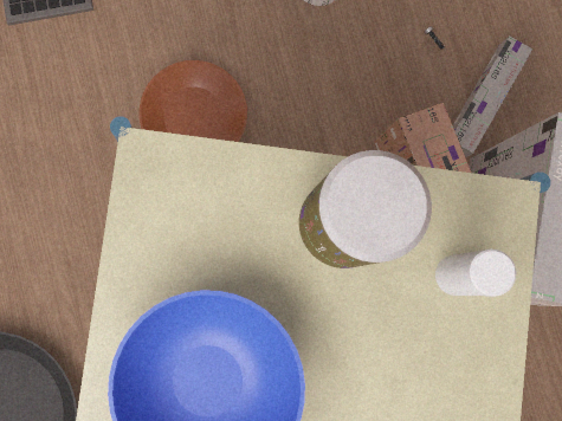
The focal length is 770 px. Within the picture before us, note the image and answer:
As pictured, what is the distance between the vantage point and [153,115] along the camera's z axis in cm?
111.6

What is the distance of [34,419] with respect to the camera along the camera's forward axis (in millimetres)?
1065

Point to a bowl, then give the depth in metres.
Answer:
(206, 390), 0.543 metres

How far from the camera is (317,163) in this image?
57.1 centimetres

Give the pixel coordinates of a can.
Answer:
[366,211]

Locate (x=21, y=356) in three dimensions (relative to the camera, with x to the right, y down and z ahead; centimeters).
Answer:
(-36.9, 20.9, 107.2)

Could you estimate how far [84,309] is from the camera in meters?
1.09

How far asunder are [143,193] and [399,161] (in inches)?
7.93

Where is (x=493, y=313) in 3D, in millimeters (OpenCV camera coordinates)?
(155, 76, 570)

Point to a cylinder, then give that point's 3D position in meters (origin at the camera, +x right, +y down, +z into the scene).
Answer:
(476, 273), at (0.123, 0.040, 0.491)

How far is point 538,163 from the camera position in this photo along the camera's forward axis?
2.923 feet

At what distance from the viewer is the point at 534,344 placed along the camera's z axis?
1.14 m

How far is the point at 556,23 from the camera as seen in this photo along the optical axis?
1.20m

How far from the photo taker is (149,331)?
52.2cm

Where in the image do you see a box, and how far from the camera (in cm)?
(490, 92), 112.8 cm
